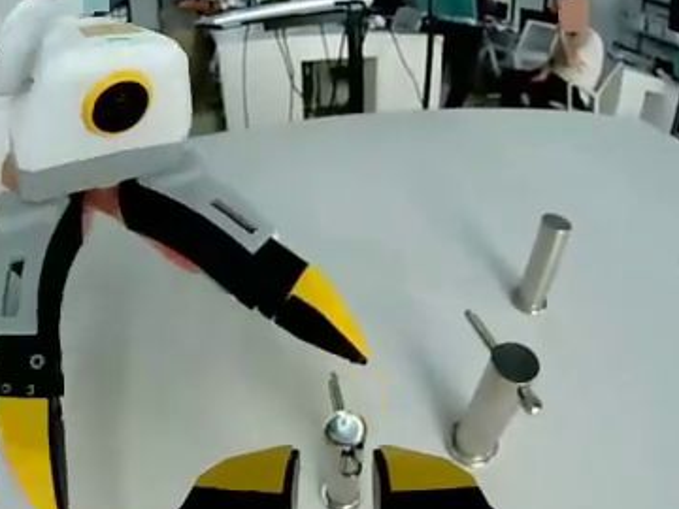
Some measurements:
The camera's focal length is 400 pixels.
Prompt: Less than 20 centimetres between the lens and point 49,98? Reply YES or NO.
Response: YES.

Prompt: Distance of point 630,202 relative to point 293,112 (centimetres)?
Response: Approx. 176.9 centimetres.

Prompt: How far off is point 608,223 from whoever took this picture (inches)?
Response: Approx. 13.1 inches.

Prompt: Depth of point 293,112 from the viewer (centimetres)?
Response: Approx. 191.8 centimetres.

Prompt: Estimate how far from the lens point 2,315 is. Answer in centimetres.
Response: Approx. 9.6 centimetres.

